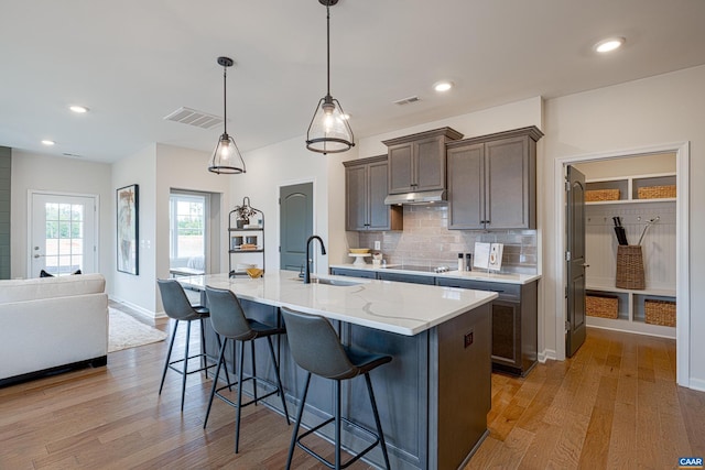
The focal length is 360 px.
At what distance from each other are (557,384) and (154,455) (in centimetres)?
317

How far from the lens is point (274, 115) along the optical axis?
14.3 feet

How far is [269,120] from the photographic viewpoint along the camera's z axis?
457cm

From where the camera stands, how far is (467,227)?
3895 mm

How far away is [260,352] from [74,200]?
6198 millimetres

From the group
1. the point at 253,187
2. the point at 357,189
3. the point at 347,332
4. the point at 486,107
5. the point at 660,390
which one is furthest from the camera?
the point at 253,187

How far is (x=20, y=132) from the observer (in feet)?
16.5

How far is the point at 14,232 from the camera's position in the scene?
6.09 m

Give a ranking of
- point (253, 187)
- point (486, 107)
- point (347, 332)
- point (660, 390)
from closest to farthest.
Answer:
point (347, 332), point (660, 390), point (486, 107), point (253, 187)

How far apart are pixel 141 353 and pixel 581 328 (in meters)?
5.02

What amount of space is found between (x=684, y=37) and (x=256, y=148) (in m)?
5.35

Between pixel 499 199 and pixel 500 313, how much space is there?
1153mm

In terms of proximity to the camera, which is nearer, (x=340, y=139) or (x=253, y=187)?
(x=340, y=139)

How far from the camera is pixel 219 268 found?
6.66 m

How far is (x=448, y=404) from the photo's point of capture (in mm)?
1876

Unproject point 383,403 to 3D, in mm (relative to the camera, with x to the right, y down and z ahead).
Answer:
(179, 963, 2029)

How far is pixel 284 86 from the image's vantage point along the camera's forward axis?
3.48 metres

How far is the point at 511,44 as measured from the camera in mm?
2705

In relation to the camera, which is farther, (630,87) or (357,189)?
(357,189)

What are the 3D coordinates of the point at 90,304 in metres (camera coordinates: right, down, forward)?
(-2.57, 0.68, 3.49)

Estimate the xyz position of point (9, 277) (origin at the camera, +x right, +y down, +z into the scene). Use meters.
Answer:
(-5.70, 0.71, 5.90)

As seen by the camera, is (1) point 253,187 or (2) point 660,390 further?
(1) point 253,187

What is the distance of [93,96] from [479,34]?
3851mm
